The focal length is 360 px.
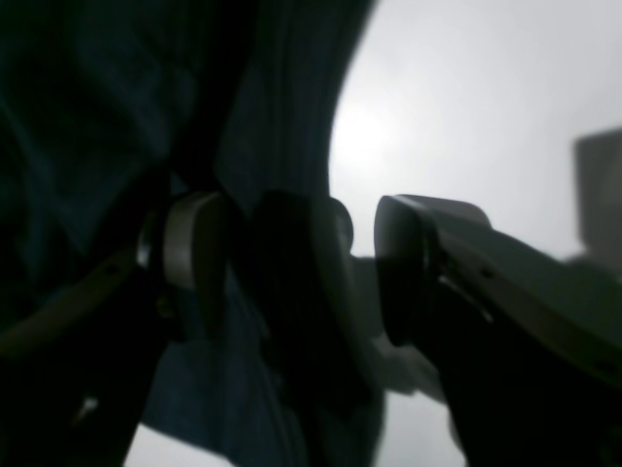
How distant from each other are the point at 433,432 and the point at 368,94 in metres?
0.13

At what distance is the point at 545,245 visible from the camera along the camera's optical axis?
10.8cm

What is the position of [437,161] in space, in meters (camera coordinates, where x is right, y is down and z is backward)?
(0.040, -0.023, -0.115)

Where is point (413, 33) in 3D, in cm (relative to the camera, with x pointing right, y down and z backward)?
(3.1, -6.1, -11.0)

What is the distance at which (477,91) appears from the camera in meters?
0.11

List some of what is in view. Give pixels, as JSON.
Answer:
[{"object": "shirt", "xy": [42, 129]}]

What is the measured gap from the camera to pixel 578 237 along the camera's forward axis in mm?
106

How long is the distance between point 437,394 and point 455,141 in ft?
0.30

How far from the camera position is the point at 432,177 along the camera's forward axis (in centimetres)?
11.7

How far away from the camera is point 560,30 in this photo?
96 millimetres

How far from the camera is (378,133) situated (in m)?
0.12

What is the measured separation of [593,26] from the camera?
0.09m

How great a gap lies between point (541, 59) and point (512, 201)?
0.129 feet

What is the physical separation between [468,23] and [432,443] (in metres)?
0.15

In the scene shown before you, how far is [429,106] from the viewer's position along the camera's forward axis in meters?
0.11
